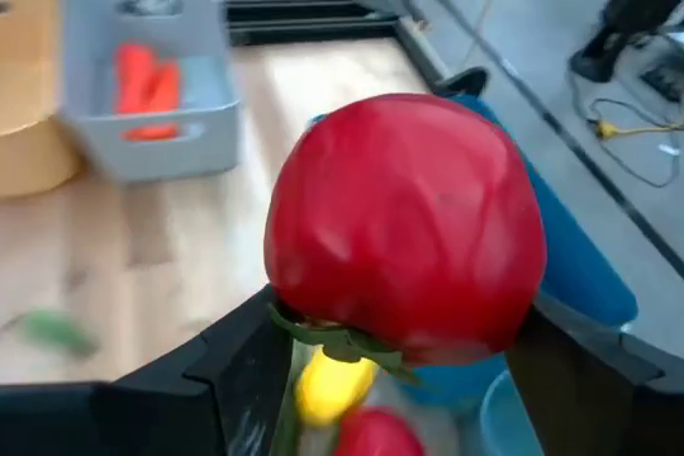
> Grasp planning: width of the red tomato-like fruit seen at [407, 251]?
Approx. 0.060 m.
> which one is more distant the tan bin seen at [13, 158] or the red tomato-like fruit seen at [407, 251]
The tan bin.
